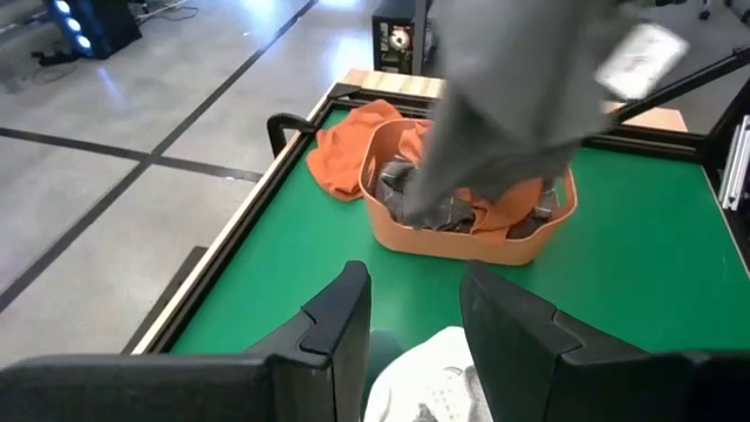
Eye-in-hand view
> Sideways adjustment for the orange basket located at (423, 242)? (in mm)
Something like 51 millimetres right.
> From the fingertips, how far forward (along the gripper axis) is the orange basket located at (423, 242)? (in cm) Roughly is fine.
Something like 39 centimetres.
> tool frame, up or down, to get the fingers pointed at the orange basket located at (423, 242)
Move the gripper down.
